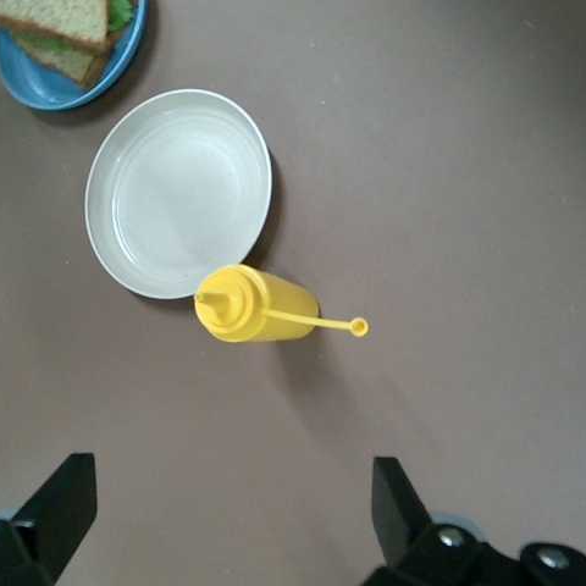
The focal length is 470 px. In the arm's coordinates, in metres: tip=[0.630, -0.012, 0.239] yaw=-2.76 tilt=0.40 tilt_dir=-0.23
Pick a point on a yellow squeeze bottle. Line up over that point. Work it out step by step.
Yellow squeeze bottle: at (254, 303)
Where the gripper would land: (351, 396)
Error right in the image ≈ -0.030 m
Error up in the image ≈ 0.066 m
Image right, in the arm's axes = (cos(yaw), sin(yaw)) = (cos(-2.76), sin(-2.76)) = (-0.928, -0.372)
Image up, in the arm's axes = (-sin(yaw), cos(yaw)) = (0.372, -0.928)
Move = error right · image right + error up · image up = -0.030 · (-0.928, -0.372) + 0.066 · (0.372, -0.928) = (0.052, -0.050) m
New position = tip + move = (0.630, -0.012) + (0.052, -0.050) = (0.682, -0.062) m
Length of the move = √(0.052² + (-0.050)²) = 0.072 m
Lined up to begin with (within 0.02 m)? 0.072 ≥ 0.02, so no
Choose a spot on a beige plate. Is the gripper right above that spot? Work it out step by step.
Beige plate: at (178, 193)
Where the gripper would land: (351, 396)
Error right in the image ≈ -0.159 m
Error up in the image ≈ 0.191 m
Image right, in the arm's axes = (cos(yaw), sin(yaw)) = (cos(-2.76), sin(-2.76)) = (-0.928, -0.372)
Image up, in the arm's axes = (-sin(yaw), cos(yaw)) = (0.372, -0.928)
Move = error right · image right + error up · image up = -0.159 · (-0.928, -0.372) + 0.191 · (0.372, -0.928) = (0.219, -0.118) m
New position = tip + move = (0.630, -0.012) + (0.219, -0.118) = (0.849, -0.130) m
Length of the move = √(0.219² + (-0.118)²) = 0.249 m
Lined up (within 0.02 m)? 0.249 ≥ 0.02, so no
